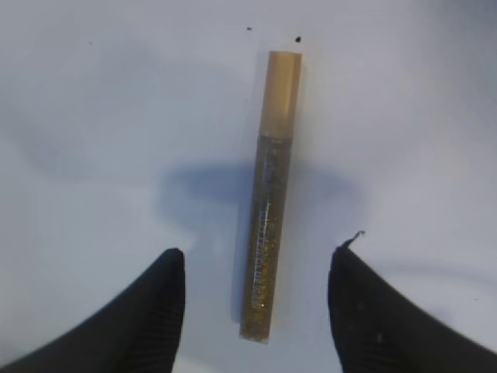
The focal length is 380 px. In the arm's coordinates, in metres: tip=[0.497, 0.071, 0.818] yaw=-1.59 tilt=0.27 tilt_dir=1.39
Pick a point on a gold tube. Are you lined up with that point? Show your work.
Gold tube: at (283, 67)
Going straight down, the gripper lands at: (280, 220)
Error right in the image ≈ -0.001 m
Error up in the image ≈ 0.060 m
Image right, in the arm's axes = (cos(yaw), sin(yaw)) = (cos(-1.59), sin(-1.59)) = (-0.019, -1.000)
Image up, in the arm's axes = (-sin(yaw), cos(yaw)) = (1.000, -0.019)
Move = error right × image right + error up × image up = -0.001 × (-0.019, -1.000) + 0.060 × (1.000, -0.019) = (0.060, 0.000) m
Target = tip + move = (0.497, 0.071) + (0.060, 0.000) = (0.557, 0.071) m
Length of the move = √(0.060² + 0.000²) = 0.060 m
Lined up (within 0.02 m)? 0.060 ≥ 0.02, so no
